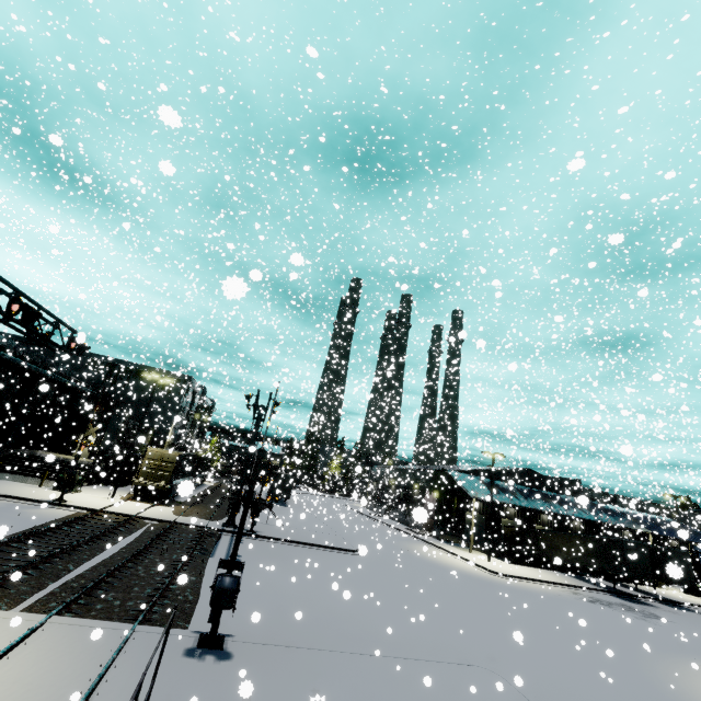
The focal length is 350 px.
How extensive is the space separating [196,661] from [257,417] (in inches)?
774

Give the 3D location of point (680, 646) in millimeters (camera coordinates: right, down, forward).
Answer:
(17592, 15784, 18672)

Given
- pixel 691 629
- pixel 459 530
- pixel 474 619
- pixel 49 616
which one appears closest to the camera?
pixel 49 616

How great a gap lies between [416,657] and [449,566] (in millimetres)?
19663

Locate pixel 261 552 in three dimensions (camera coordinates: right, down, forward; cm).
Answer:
(-532, 1204, 2089)

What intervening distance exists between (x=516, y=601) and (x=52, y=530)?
83.7 feet

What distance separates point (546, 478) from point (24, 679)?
2085 inches

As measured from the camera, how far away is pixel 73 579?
480 inches

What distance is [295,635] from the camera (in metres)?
11.4

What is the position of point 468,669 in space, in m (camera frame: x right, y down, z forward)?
(3.63, 9.85, 10.81)

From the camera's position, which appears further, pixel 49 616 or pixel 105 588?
pixel 105 588

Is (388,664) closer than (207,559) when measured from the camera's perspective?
Yes

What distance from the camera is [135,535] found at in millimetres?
19328

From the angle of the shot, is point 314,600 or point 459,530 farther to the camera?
point 459,530

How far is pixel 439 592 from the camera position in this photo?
20.0 metres

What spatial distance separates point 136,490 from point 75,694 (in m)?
26.6

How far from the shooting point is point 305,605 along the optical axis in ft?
46.3

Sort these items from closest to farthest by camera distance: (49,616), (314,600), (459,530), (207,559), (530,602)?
(49,616), (314,600), (207,559), (530,602), (459,530)

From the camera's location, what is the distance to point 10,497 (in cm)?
2150

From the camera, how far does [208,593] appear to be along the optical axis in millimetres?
13430

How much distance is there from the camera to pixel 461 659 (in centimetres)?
1132

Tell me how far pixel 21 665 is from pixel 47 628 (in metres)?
1.68

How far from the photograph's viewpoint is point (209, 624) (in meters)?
11.0
